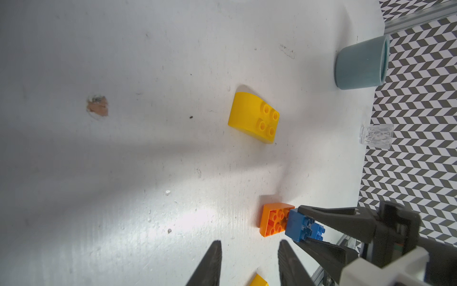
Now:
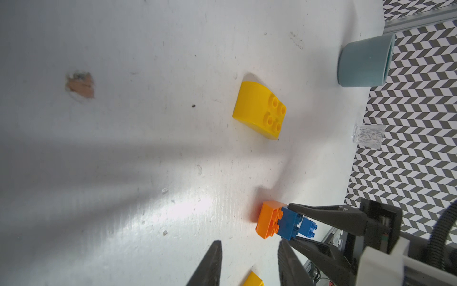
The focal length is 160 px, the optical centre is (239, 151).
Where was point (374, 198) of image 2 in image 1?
[390, 200]
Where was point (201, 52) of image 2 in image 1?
[196, 71]
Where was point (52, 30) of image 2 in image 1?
[77, 67]
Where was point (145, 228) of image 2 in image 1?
[151, 225]
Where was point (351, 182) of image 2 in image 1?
[364, 185]
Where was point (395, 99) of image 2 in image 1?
[403, 98]
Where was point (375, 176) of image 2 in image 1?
[388, 177]
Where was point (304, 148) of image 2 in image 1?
[305, 151]
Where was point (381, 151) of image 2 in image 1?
[393, 151]
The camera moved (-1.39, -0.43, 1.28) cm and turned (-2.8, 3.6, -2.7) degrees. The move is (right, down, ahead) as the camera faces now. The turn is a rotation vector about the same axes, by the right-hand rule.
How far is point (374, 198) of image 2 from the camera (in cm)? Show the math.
Same point in image 1: (390, 200)
Lens distortion: small
With the camera's turn undone = (390, 200) rotated by (2.8, -3.6, 2.7) degrees = (368, 196)
Parallax in x = 368 - 374 = -6 px, too small to triangulate
Depth by eye ≈ 68.4 cm
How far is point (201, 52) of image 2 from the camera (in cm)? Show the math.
Same point in image 1: (196, 71)
Lens distortion: small, but non-square pixels can throw off triangulation
Depth by eye ≈ 11.3 cm
